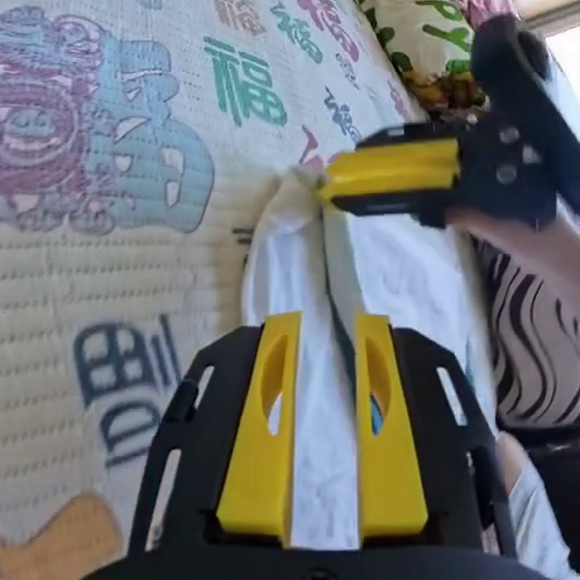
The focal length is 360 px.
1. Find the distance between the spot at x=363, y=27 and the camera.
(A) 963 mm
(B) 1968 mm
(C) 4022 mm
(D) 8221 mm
A
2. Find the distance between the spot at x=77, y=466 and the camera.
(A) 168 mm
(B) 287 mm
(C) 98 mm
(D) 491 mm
A
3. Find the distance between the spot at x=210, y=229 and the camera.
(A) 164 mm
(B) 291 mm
B
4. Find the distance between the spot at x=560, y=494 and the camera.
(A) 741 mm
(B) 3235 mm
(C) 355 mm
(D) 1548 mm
A
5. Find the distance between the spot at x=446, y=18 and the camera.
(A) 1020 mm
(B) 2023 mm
A
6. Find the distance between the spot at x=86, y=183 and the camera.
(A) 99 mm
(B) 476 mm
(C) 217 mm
C
